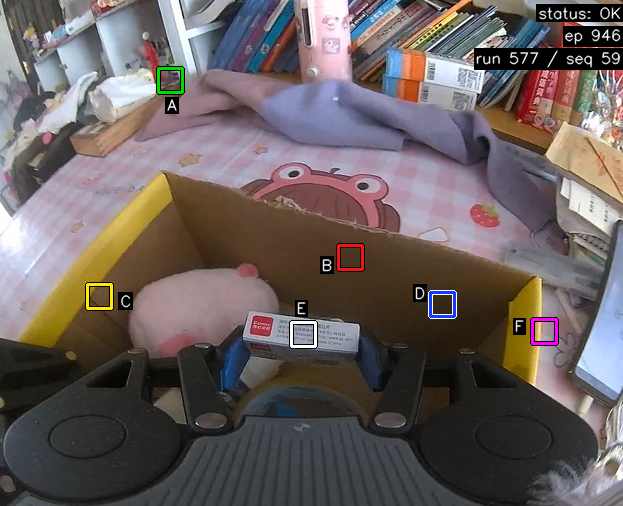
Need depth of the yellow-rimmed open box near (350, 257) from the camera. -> 163 mm
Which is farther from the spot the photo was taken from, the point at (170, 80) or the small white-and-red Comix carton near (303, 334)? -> the point at (170, 80)
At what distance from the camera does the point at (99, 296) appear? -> 160 mm
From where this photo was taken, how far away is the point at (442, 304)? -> 155 mm
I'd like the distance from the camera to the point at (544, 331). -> 208 mm
